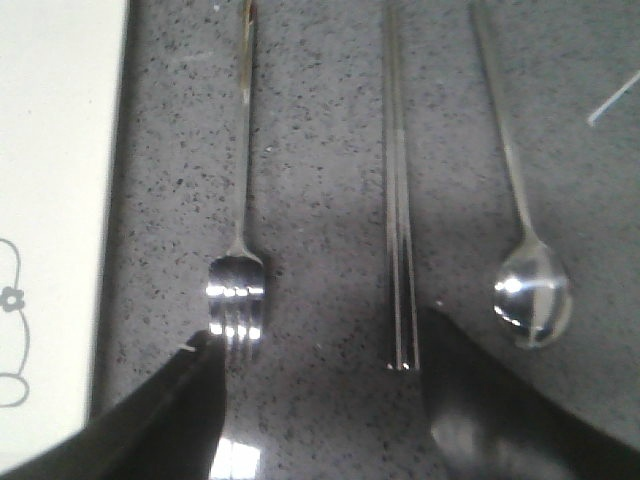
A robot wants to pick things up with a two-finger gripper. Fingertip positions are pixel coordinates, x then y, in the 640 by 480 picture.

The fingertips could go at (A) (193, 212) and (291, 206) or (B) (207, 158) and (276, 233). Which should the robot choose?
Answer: A

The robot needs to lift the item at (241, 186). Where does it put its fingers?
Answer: [[187, 195], [294, 195]]

